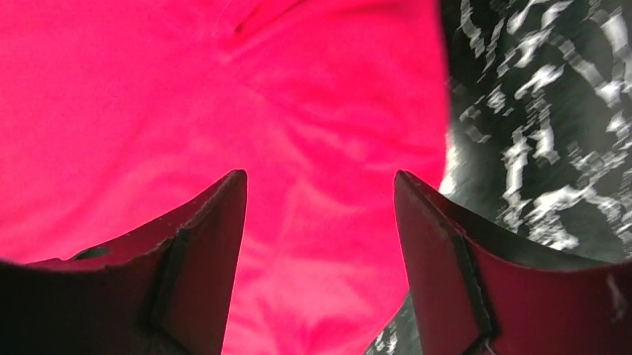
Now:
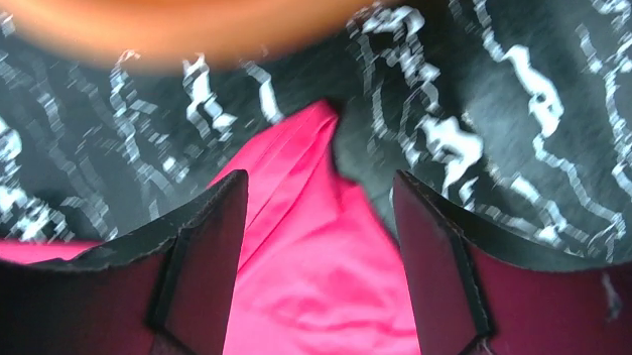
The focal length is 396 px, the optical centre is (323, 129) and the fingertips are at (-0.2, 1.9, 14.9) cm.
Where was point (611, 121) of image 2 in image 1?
out of view
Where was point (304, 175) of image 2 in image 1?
out of view
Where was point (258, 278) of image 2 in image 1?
[270, 49]
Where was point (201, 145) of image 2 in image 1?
out of view
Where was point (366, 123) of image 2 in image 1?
out of view
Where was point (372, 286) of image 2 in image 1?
[397, 92]
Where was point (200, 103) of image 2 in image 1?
out of view
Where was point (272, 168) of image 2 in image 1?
out of view
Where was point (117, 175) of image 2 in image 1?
out of view
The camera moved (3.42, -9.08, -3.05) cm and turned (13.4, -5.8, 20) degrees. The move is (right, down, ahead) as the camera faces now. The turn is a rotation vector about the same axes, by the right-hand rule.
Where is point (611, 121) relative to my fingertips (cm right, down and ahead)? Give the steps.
Same point in image 1: out of view, so can't triangulate
Estimated depth ≈ 20.7 cm
Right of the camera ≈ 15.3 cm
Down from the camera ≈ -0.4 cm
From the fingertips = (right, down, depth) - fingertips = (15.3, -0.4, 20.7) - (-0.2, 1.9, 14.9) = (15.5, -2.3, 5.8) cm
Would the fingertips close on that exact spot? no
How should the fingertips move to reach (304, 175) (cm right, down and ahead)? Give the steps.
Same point in image 1: out of view, so can't triangulate
Estimated depth ≈ 24.8 cm
Right of the camera = (x - centre x) · depth / focal length = (304 - 323) · 24.8 / 396 = -1.2 cm
Down from the camera = (y - centre y) · depth / focal length = (175 - 129) · 24.8 / 396 = 2.9 cm
From the fingertips = (right, down, depth) - fingertips = (-1.2, 2.9, 24.8) - (-0.2, 1.9, 14.9) = (-1.0, 1.0, 9.9) cm
Would the fingertips close on that exact spot? no
